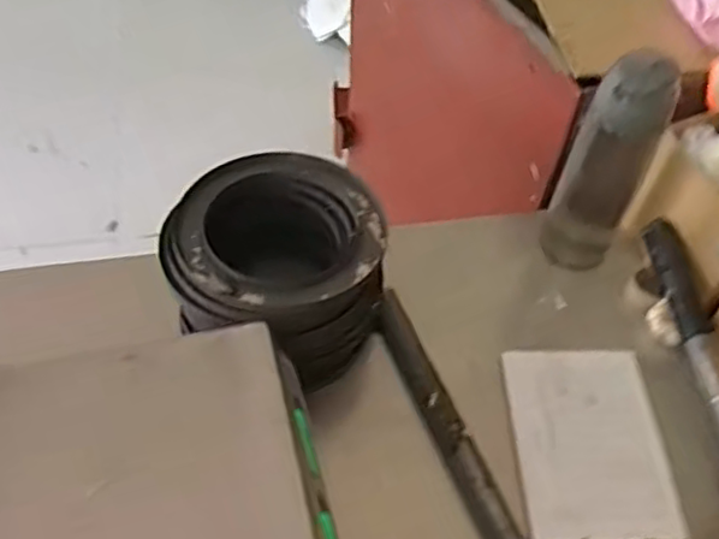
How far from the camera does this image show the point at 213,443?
554 millimetres

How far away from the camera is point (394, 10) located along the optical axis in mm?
1096

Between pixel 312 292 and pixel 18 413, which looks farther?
pixel 312 292

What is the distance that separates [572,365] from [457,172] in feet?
2.021

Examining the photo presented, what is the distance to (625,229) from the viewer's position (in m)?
0.798

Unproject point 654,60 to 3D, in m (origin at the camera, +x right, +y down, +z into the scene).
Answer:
(0.248, -0.175, 0.645)

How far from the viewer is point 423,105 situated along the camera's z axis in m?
1.230

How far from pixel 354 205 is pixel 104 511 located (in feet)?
1.108

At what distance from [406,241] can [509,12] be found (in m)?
0.291

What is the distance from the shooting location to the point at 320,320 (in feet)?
2.149

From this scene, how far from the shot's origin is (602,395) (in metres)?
0.721

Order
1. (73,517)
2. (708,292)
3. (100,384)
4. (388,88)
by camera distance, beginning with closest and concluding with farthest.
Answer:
(73,517)
(100,384)
(708,292)
(388,88)

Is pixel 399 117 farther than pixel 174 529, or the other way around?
pixel 399 117

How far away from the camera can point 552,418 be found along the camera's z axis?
0.695m

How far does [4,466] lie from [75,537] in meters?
0.073

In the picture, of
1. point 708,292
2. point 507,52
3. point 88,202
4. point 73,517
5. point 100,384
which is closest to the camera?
point 73,517

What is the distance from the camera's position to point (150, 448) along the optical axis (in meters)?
0.548

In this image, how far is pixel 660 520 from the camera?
64.3 centimetres

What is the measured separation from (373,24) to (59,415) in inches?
32.76

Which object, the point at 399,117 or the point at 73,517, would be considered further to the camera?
the point at 399,117

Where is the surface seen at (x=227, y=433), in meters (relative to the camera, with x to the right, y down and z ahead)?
(-0.096, 0.119, 0.558)

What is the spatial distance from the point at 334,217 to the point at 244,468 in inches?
10.72

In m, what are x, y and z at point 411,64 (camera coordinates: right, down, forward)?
(0.080, -0.313, 1.172)
